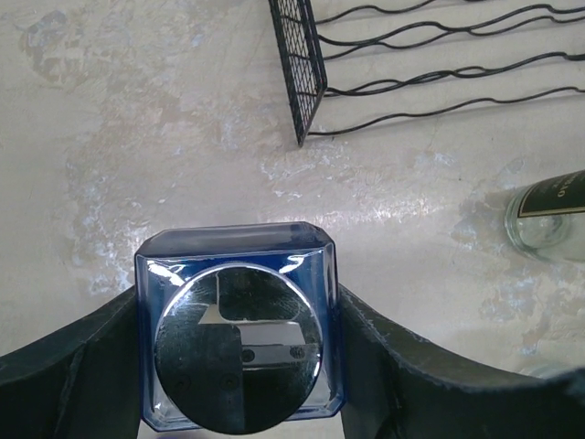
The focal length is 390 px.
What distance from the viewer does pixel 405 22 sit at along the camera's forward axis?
42.8 cm

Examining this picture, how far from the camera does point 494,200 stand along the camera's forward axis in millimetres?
422

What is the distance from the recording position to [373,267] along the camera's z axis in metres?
0.400

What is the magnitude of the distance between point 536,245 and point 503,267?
0.136 ft

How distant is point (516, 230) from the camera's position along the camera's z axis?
0.405m

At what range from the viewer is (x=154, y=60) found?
0.393m

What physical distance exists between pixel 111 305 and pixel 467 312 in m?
0.381

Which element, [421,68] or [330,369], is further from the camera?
[421,68]

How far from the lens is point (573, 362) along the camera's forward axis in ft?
1.364

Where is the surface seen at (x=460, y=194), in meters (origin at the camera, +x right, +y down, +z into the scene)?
(0.173, -0.026, 0.419)

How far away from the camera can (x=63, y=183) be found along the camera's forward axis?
0.369 metres

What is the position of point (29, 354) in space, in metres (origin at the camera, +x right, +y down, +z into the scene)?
(-0.055, 0.028, 0.077)

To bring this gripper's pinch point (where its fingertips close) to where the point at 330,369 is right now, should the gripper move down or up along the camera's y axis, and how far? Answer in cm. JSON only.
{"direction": "down", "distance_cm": 1.8}

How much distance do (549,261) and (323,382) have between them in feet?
1.331

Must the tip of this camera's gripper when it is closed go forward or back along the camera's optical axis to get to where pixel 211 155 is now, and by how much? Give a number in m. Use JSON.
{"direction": "forward", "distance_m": 0.243}

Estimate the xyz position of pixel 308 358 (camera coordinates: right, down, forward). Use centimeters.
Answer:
(0.4, 3.7, 10.4)

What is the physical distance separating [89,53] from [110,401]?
397mm

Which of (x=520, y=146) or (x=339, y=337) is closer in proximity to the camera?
(x=339, y=337)

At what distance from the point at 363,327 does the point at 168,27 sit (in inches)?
15.83

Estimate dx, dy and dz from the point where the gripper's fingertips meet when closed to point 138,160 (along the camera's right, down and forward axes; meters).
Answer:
(-0.135, -0.084, 0.234)

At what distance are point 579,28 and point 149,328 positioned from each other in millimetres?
550

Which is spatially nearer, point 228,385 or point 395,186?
point 228,385

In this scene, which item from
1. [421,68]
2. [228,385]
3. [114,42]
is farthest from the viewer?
[421,68]

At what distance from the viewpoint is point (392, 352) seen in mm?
81

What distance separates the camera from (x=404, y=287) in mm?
402

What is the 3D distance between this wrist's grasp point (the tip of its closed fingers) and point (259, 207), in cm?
24.7

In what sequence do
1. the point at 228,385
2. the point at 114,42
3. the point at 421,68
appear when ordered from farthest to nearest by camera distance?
the point at 421,68 → the point at 114,42 → the point at 228,385
